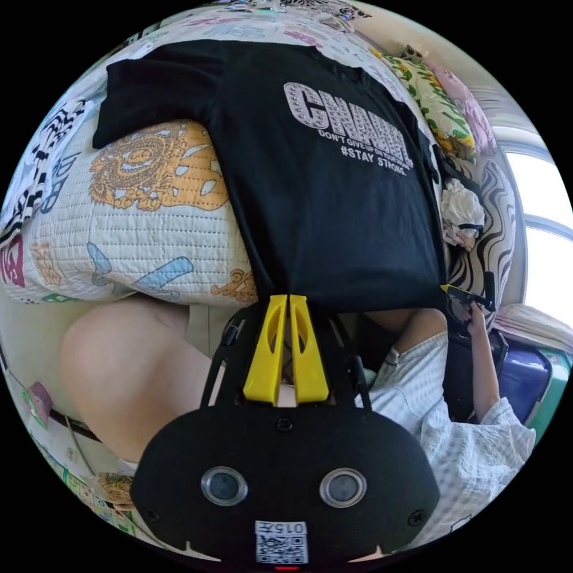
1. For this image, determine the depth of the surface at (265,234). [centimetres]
Approximately 16.4 cm.
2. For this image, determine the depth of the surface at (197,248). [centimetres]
Approximately 14.8 cm.
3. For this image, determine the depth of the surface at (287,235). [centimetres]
Approximately 17.1 cm.
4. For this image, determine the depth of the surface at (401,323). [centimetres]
Approximately 48.4 cm.
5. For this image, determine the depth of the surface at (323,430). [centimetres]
Approximately 4.3 cm.
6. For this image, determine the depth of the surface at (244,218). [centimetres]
Approximately 15.3 cm.
